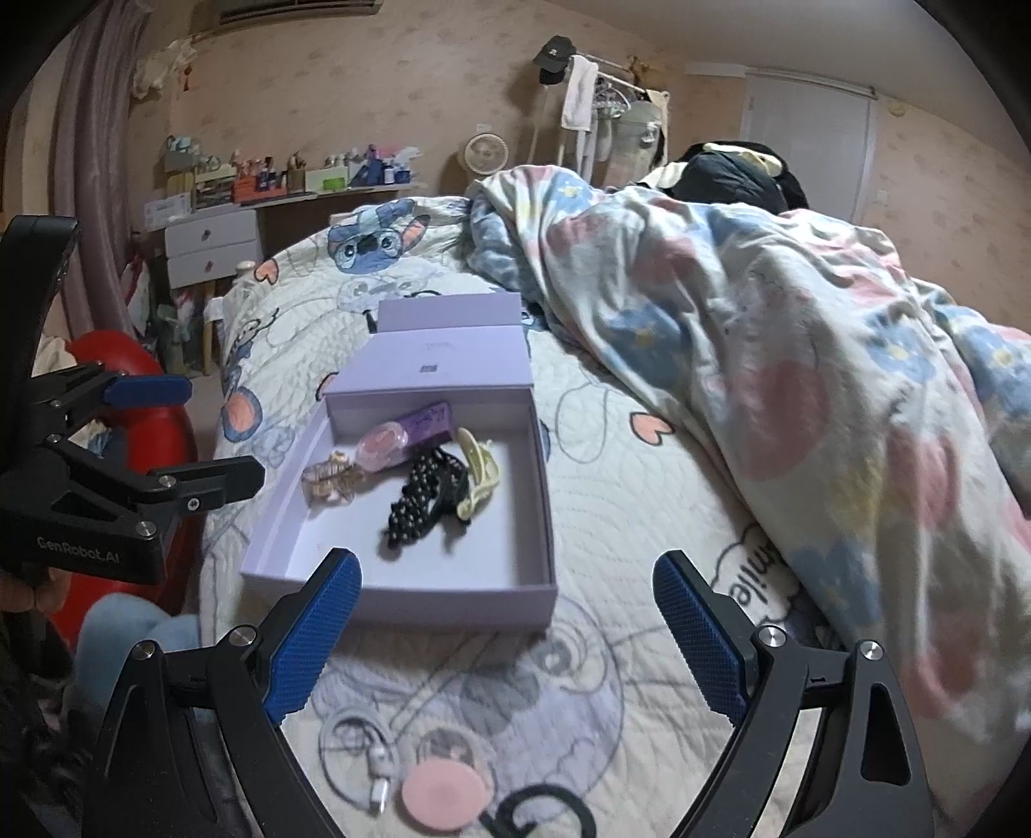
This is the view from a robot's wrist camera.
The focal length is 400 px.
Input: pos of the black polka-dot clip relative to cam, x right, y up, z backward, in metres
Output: (-0.064, -0.043, -0.342)
